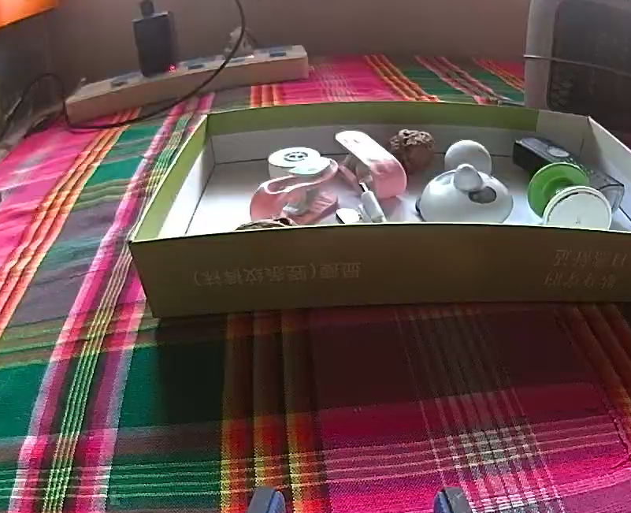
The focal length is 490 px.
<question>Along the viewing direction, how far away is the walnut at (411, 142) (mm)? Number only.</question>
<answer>255</answer>
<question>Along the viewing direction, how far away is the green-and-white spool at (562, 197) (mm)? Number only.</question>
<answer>192</answer>
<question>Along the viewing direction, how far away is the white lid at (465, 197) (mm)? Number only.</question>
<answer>212</answer>
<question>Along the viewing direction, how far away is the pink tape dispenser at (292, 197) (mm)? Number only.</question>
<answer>215</answer>
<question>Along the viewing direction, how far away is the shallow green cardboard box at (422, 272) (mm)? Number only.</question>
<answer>170</answer>
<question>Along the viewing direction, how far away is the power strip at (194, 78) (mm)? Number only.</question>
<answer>464</answer>
